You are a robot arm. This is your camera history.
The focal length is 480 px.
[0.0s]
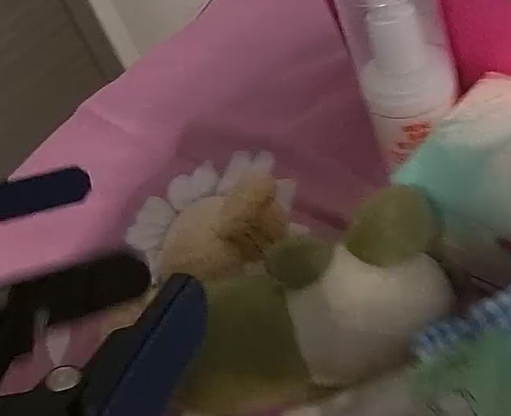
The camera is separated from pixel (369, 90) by 20.6cm.
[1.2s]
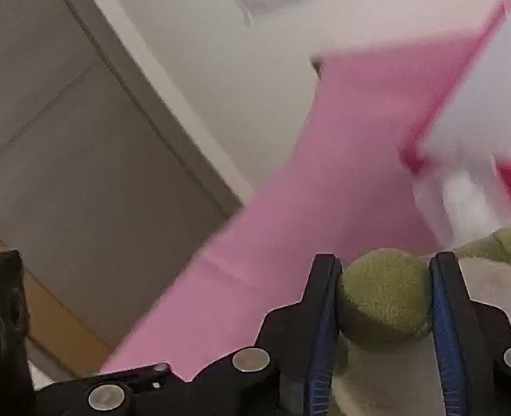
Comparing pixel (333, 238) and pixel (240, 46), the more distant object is pixel (240, 46).
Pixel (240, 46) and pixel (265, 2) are 19.8cm apart.
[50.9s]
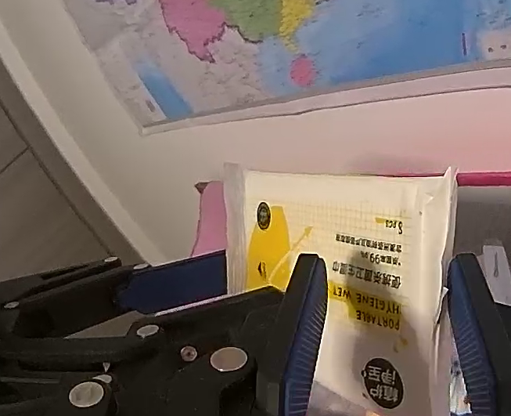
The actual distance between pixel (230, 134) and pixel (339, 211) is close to 44.0cm.
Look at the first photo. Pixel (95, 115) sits 46.6cm from the camera.
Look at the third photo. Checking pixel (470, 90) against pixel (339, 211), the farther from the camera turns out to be pixel (470, 90).
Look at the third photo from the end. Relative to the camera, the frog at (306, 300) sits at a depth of 16.9cm.
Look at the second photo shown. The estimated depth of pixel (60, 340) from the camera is 147.7cm.
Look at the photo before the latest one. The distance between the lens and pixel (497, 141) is 34.2cm.
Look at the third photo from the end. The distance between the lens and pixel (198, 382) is 16.4cm.
